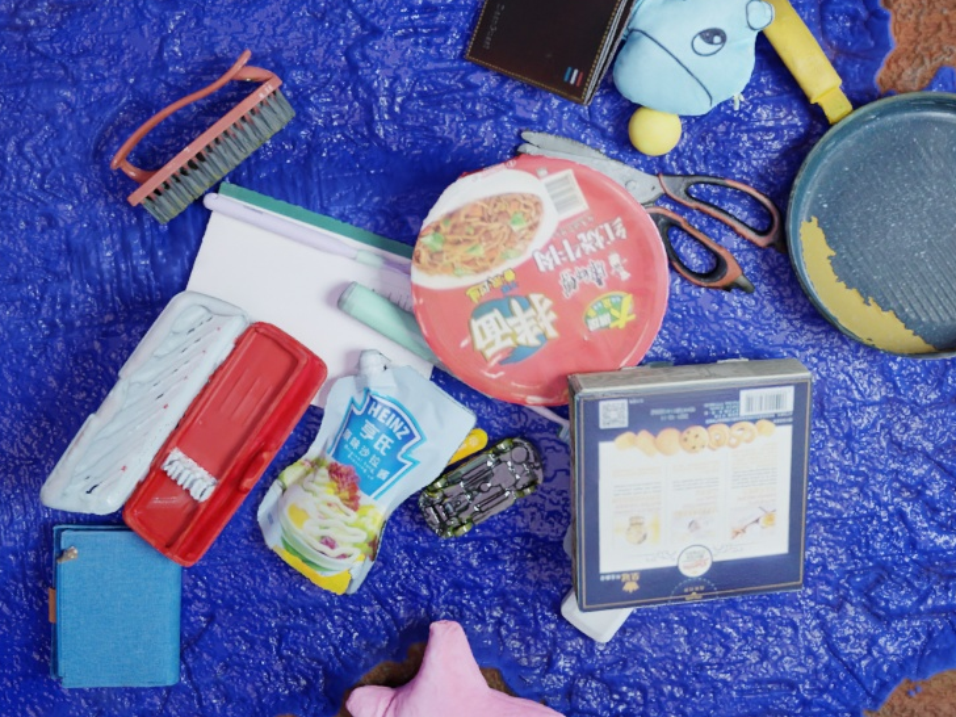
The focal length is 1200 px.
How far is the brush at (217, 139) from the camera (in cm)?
93.5
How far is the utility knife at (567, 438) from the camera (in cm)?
96.4
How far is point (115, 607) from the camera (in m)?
0.966
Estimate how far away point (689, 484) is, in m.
0.890
